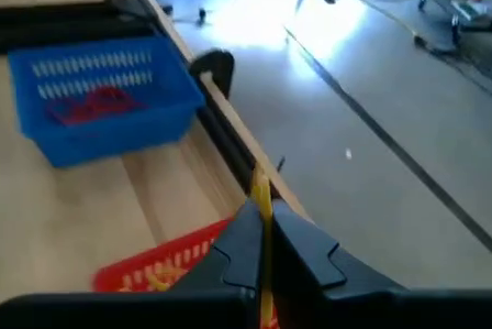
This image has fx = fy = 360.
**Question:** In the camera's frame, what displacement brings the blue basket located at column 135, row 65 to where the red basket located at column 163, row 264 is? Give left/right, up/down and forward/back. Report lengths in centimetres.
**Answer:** 6.1 cm to the right, 17.1 cm down, 15.3 cm back

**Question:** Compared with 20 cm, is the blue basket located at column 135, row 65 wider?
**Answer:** no

